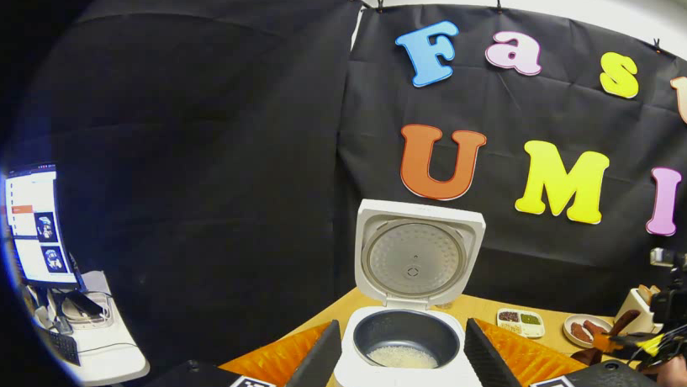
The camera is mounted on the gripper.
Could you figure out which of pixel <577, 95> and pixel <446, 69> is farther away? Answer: Pixel <446, 69>.
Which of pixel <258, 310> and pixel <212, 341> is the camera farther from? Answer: Pixel <258, 310>.
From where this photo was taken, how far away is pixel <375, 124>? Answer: Approximately 40 inches.
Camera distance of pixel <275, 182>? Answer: Approximately 35 inches.
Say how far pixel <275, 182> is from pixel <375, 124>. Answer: Approximately 18 inches.
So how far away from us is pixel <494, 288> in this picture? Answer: Approximately 32 inches.
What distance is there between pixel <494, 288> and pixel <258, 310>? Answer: Approximately 34 inches.
